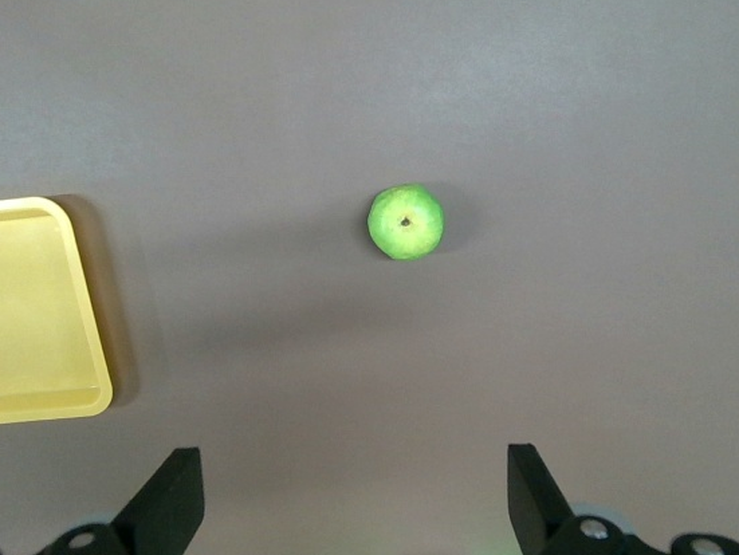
Operator: The spot at pixel x=578, y=481 vs the spot at pixel x=691, y=75, which is nearer the lens?
Robot: spot at pixel x=691, y=75
Operator: Give an estimate of the distance between the apple @ x=407, y=223 and the spot at pixel x=152, y=314. I need it in inches.
Robot: 13.1
Operator: Estimate depth: the apple @ x=407, y=223. I need it in inches.
Robot: 19.8
Operator: camera to the spot at pixel x=677, y=329 distance pls
I need it in inches.
Robot: 22.6
